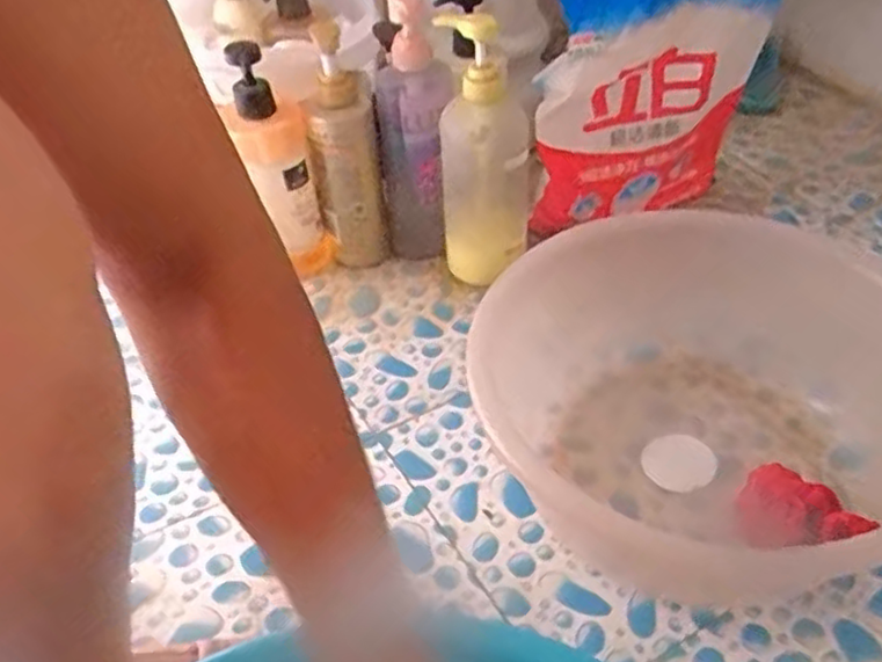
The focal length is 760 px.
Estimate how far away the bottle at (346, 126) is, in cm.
77.6
